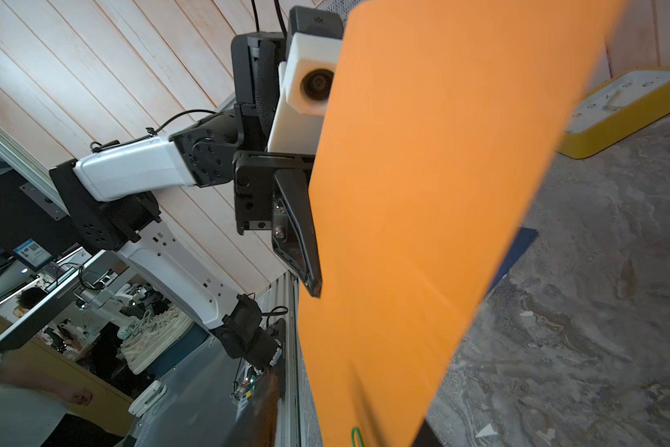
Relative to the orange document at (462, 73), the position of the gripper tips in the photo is lower.
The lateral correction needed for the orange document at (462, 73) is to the right.
